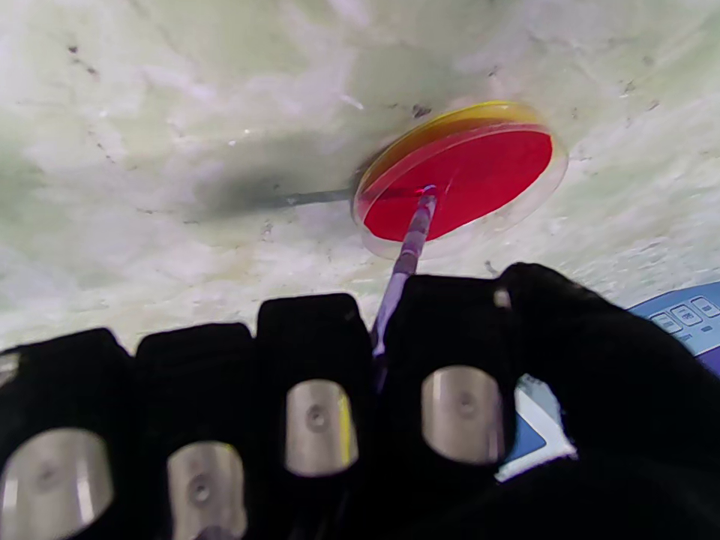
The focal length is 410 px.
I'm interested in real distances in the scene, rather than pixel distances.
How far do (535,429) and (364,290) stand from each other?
291 mm

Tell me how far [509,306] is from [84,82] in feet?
0.37

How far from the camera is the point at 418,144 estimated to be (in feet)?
0.49

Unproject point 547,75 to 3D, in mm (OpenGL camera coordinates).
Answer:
(62, 65, -144)

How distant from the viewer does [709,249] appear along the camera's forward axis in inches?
15.63

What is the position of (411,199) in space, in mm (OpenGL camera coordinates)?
(21, 29, -176)

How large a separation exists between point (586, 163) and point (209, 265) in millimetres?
184

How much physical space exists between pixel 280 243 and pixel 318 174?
0.05 metres

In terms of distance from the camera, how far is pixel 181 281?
0.20 metres

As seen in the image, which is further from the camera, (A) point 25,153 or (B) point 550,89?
(B) point 550,89

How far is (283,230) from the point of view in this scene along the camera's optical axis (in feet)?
0.60

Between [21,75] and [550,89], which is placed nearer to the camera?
[21,75]

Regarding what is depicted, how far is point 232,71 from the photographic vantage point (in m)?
0.11

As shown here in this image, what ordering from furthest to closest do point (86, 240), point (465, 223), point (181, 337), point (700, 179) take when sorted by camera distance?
point (700, 179)
point (465, 223)
point (86, 240)
point (181, 337)

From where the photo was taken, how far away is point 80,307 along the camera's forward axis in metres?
0.19

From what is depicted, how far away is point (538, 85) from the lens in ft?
0.48

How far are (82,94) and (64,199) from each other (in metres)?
0.04

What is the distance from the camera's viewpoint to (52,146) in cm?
11.0

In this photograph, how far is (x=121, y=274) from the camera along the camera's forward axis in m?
0.18

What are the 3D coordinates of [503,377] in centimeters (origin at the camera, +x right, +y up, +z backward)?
(2.1, -1.6, -6.3)

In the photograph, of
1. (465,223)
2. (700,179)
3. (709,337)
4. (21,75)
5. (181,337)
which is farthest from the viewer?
(709,337)

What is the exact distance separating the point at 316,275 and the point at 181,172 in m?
0.11

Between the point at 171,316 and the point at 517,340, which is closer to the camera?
the point at 517,340
